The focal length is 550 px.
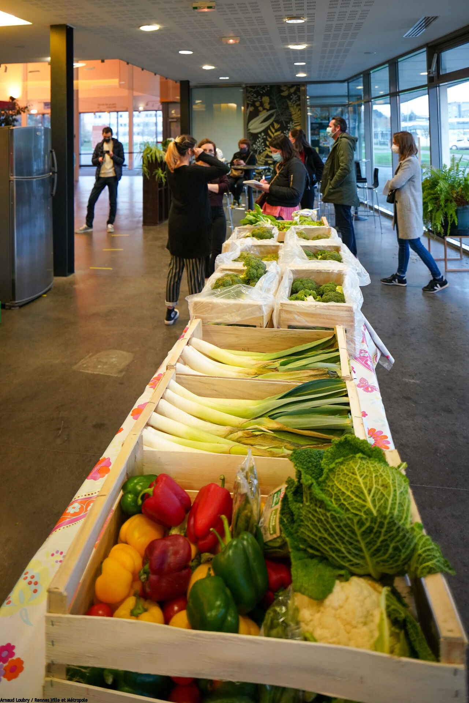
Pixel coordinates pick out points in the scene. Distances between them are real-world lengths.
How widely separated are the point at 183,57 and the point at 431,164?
4.74 metres

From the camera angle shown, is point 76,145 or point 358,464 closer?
point 358,464

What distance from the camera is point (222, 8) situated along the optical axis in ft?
20.5

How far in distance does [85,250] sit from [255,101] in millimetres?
8935

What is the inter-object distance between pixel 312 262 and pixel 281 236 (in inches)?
47.6

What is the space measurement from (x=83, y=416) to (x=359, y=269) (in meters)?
1.85

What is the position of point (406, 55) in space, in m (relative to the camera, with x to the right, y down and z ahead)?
(3.14, -5.41, 10.08)

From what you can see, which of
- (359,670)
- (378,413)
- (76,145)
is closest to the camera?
(359,670)

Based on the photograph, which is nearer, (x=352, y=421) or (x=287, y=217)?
(x=352, y=421)

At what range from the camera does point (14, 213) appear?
5359 mm

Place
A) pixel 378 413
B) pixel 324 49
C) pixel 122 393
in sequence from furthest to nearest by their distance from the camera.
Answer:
pixel 324 49
pixel 122 393
pixel 378 413

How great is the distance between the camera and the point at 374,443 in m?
1.59

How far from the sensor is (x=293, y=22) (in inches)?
280

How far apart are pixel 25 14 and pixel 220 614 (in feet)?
24.1

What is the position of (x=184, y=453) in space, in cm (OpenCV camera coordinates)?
(-12, 25, 136)

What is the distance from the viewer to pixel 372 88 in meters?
12.9

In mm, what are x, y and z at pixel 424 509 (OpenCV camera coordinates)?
(843, 702, 2447)

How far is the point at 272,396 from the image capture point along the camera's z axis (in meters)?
1.70

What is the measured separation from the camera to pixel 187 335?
6.93ft

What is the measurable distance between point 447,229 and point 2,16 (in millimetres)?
5885

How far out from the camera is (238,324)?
8.03 feet

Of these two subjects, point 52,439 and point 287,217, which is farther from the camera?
point 287,217

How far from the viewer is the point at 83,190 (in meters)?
17.5
